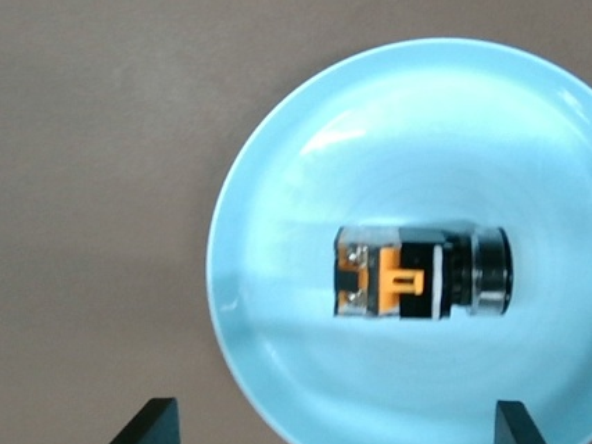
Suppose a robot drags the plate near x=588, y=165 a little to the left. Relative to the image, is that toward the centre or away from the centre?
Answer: toward the centre
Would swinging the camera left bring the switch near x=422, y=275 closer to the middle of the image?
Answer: no
